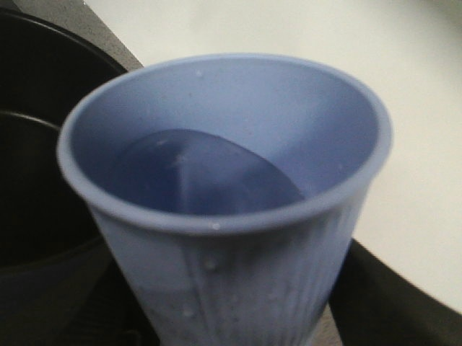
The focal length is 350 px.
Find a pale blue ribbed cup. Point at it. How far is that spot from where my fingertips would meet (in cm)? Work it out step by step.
Where the fingertips would meet: at (235, 261), depth ≈ 11.7 cm
Pale blue ribbed cup: at (244, 279), depth ≈ 7.3 cm
Ahead = object depth − fingertip depth = 7.3 − 11.7 = -4.4 cm
Right of the fingertips ≈ 0.2 cm
Down from the fingertips ≈ -0.8 cm
Straight-line distance = √(ahead² + right² + down²) = √((-4.4)² + 0.2² + (-0.8)²) = 4.5 cm
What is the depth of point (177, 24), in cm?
42.7
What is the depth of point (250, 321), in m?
0.085
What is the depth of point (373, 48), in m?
0.318
